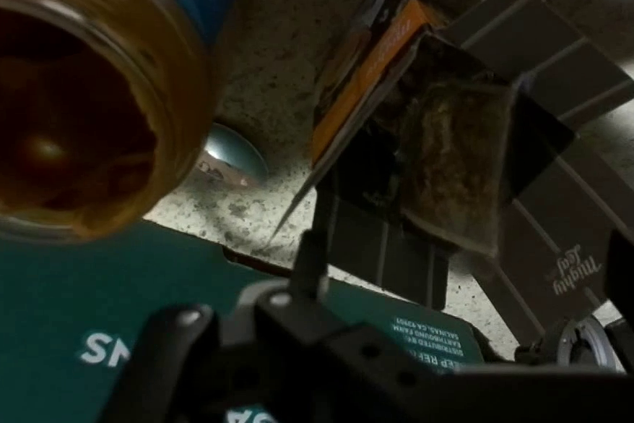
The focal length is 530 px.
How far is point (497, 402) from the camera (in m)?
0.081
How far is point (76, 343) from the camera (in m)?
0.294
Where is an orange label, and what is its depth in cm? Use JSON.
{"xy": [414, 16], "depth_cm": 22.0}
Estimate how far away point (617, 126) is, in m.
0.385
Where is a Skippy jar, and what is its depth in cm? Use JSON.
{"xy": [71, 22], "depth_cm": 14.2}
